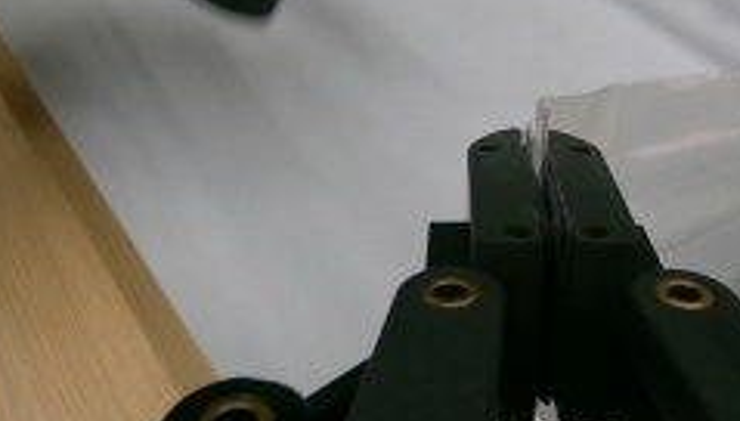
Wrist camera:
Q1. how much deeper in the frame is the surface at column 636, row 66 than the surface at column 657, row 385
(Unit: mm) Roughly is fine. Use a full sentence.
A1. In this image, the surface at column 636, row 66 is behind the surface at column 657, row 385 by roughly 179 mm.

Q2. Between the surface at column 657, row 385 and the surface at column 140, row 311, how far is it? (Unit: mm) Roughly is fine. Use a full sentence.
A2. The direct distance between the surface at column 140, row 311 and the surface at column 657, row 385 works out to 171 mm.

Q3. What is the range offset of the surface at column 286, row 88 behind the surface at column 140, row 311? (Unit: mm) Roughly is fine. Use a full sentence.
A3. From the viewpoint, the surface at column 286, row 88 is farther than the surface at column 140, row 311 by approximately 38 mm.

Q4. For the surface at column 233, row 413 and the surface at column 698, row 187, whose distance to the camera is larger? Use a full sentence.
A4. Between the surface at column 233, row 413 and the surface at column 698, row 187, the object deeper in the scene is the surface at column 698, row 187.

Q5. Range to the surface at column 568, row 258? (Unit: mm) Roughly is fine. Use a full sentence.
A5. Seen from the camera, the surface at column 568, row 258 lies at a depth of 77 mm.

